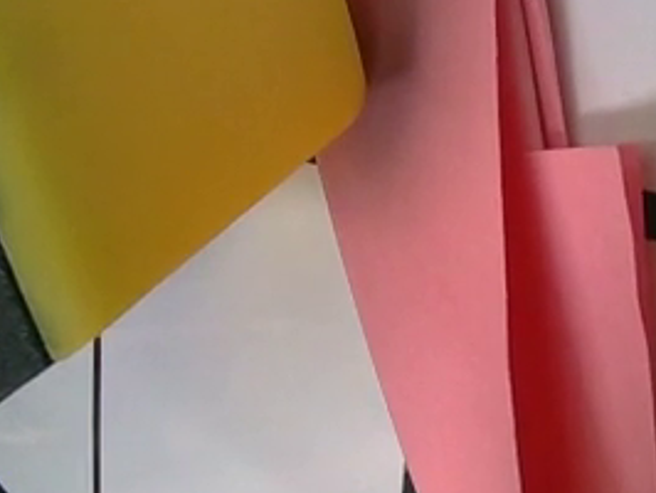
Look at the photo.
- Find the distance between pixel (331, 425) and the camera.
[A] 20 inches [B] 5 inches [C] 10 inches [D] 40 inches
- B
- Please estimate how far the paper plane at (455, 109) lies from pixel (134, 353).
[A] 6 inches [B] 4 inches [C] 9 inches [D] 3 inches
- B
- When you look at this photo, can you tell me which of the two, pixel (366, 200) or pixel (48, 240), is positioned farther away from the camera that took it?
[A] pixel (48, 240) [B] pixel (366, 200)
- B
